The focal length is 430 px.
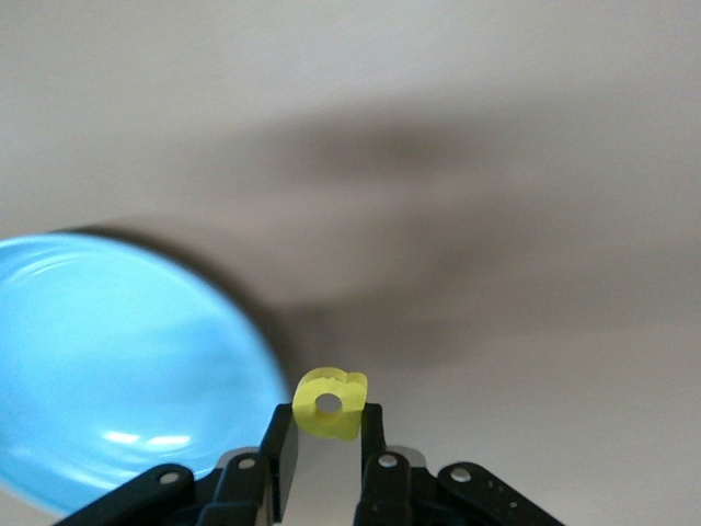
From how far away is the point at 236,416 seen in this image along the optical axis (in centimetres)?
24.9

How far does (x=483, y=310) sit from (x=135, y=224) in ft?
0.607

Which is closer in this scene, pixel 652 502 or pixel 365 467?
pixel 365 467

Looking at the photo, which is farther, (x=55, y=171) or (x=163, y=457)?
(x=163, y=457)

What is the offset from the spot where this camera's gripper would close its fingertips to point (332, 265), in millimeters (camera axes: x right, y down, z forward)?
(-1, -63, 53)

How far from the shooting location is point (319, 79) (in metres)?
0.182

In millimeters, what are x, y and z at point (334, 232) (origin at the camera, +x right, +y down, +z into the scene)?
(-10, -17, 210)

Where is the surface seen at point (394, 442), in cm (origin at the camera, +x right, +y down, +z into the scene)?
(2.6, 10.9, 26.5)

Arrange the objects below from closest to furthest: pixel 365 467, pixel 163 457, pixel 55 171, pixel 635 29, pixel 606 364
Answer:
pixel 365 467, pixel 635 29, pixel 55 171, pixel 606 364, pixel 163 457

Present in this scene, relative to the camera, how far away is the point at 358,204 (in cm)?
20.4

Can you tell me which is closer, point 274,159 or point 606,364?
point 274,159

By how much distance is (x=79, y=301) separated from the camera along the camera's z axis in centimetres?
22.9

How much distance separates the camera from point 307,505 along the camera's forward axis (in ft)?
0.962

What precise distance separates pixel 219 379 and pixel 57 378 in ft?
0.327

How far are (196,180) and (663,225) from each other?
0.223 meters

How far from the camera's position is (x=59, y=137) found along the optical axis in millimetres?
199

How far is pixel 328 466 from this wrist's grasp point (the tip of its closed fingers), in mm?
131

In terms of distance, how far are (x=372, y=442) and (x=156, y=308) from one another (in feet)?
0.497

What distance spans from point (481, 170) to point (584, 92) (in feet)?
0.169

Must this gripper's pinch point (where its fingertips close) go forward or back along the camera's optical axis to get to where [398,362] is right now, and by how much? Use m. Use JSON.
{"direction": "forward", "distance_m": 0.076}

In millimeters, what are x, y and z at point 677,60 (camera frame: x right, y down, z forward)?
(131, -84, 171)

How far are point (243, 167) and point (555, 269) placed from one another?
16.1 centimetres

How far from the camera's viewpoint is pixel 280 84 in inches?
7.24

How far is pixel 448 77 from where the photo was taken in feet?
0.587

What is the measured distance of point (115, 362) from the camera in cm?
24.3

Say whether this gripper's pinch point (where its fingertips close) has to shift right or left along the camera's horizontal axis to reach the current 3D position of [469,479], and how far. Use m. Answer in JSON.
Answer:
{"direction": "right", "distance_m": 0.039}

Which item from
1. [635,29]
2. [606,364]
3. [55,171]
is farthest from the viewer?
[606,364]
